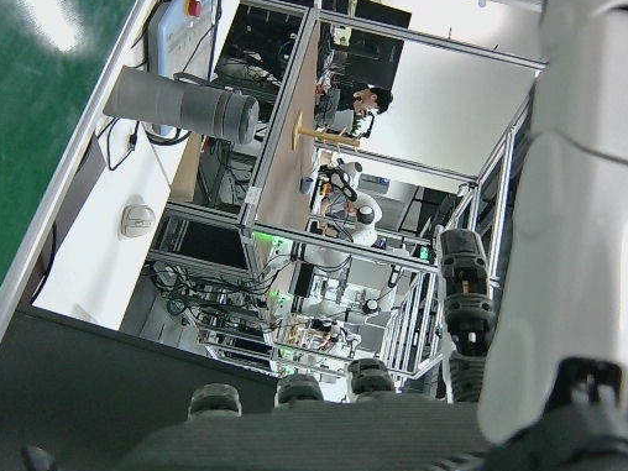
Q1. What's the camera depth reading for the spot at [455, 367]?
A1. 17.9 centimeters

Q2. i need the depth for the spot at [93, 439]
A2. 52.3 centimeters

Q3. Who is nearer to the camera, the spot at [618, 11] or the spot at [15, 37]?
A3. the spot at [618, 11]

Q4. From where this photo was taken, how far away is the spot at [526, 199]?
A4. 7.8 centimeters

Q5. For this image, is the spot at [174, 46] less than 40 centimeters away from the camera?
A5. nope

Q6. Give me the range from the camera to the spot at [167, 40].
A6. 99.1 centimeters

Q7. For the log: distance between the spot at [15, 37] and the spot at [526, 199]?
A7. 20.0 centimeters

